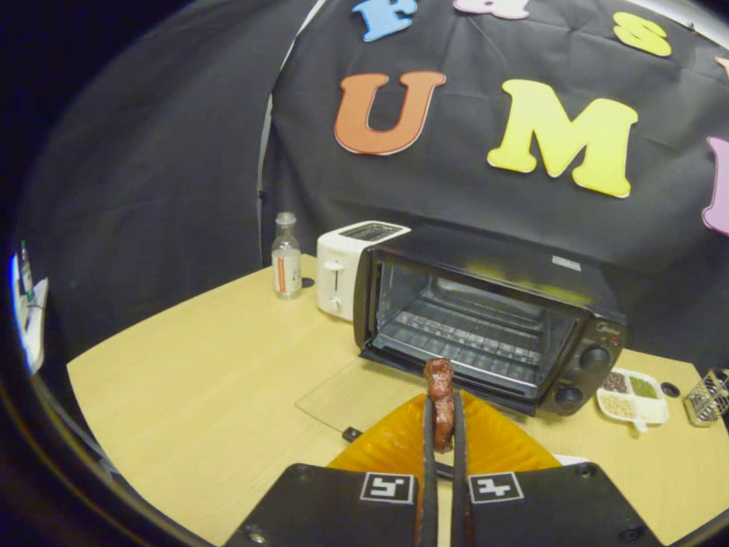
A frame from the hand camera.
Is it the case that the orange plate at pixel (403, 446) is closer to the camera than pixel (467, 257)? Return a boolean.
true
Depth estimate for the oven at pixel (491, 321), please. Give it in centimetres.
~46.0 cm
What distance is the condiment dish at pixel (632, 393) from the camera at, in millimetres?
~271 mm
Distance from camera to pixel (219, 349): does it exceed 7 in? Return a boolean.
true
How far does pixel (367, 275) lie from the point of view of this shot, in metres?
~0.373 m
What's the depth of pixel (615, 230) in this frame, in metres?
~0.467 m
